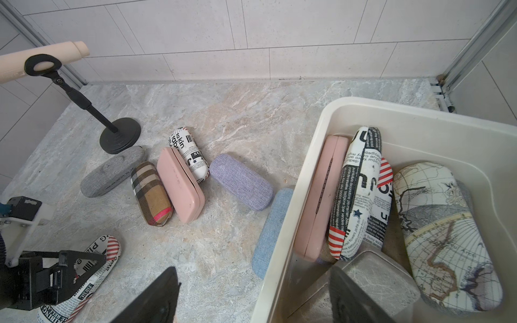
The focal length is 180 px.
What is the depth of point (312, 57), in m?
0.495
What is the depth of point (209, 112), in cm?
53.0
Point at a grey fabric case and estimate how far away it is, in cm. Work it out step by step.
Location: (108, 175)
Edge pixels: (106, 161), (120, 182)
Span in pixels = √((120 - 106)² + (182 - 161)²) = 25 px
Actual span ≈ 6.2 cm
Depth = focal length × actual span / span in pixels = 180 × 6.2 / 25 = 44.6 cm
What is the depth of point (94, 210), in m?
0.442
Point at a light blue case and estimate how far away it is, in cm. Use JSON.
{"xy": [262, 253], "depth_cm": 30.9}
